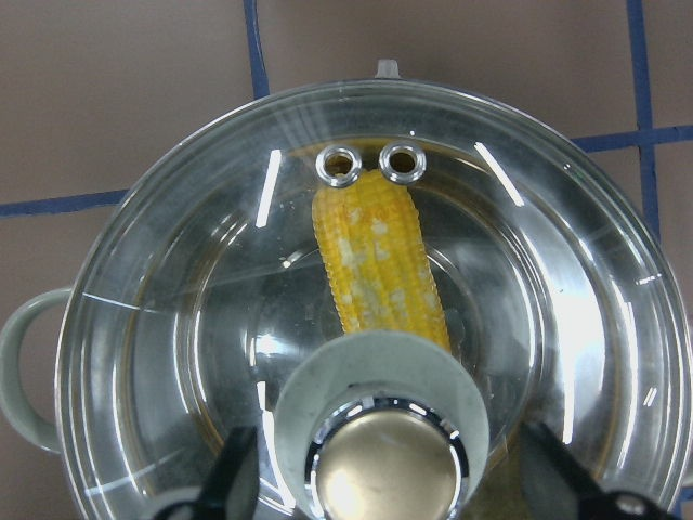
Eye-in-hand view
Question: Can you tell how much farther the camera is from point (301, 346) than from point (613, 260) (cm)? No need to be exact. Leave out the unit.
Answer: 9

Question: Can you tell how much farther the camera is from point (383, 38) than from point (368, 438) (cm)? No need to be exact. Leave out the unit.
Answer: 18

Question: Can you tell how much farther the camera is from point (278, 122) than from point (357, 358) (cm)? No need to be exact. Leave out the unit.
Answer: 4

Question: What's the depth to point (66, 447) (cm)? No need to be exact. Leave out the unit.
Answer: 19

Question: need distance point (301, 346) to point (368, 438)
Report lengths in cm. No need to be exact. Leave out the unit.
Answer: 16

